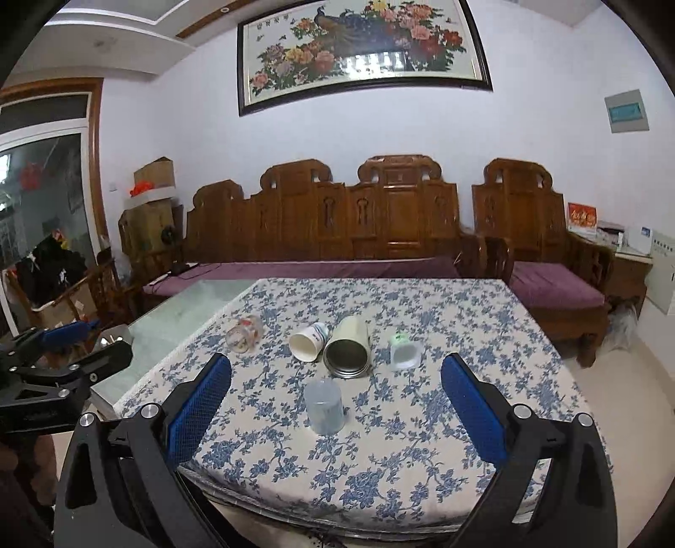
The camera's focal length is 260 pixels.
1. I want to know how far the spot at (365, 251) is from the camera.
161 centimetres
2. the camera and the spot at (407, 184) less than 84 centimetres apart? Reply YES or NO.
NO
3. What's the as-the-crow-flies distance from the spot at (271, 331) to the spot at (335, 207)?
113 centimetres
